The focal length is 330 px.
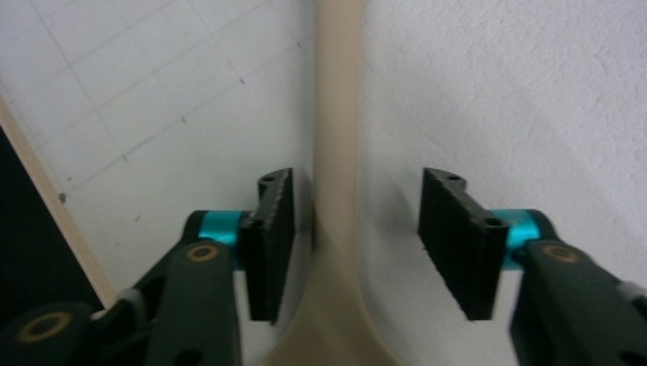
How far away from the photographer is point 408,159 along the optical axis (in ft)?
0.36

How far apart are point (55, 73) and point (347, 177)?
0.362 feet

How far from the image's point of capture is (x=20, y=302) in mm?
110

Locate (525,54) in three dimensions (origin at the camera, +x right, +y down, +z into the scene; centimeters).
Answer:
(6.9, -4.4, 11.3)

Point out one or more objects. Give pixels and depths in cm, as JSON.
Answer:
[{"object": "spoon", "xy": [339, 153], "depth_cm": 9.5}]

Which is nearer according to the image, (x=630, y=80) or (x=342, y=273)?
(x=342, y=273)

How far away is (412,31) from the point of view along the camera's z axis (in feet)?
0.38

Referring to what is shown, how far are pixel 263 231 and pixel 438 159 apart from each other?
6.9cm

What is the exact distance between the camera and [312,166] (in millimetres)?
101

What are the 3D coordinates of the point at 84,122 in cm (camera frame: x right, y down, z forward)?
(-8.3, -2.1, 11.4)

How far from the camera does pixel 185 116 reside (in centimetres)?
11.3

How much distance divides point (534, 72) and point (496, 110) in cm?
1.9

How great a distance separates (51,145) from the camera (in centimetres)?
11.4

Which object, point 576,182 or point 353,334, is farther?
point 576,182

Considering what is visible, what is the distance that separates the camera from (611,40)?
0.11 metres

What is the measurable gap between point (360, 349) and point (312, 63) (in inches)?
3.57

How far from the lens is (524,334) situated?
6.5cm

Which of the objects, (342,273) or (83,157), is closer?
(342,273)
